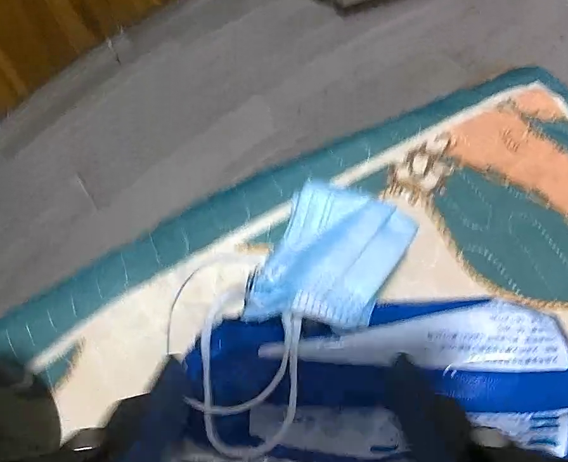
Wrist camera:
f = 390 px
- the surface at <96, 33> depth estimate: 61.4 cm
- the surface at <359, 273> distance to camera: 14.0 cm
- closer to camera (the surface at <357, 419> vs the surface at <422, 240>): the surface at <357, 419>
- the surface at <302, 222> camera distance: 16.9 cm
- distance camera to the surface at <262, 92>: 60.0 cm
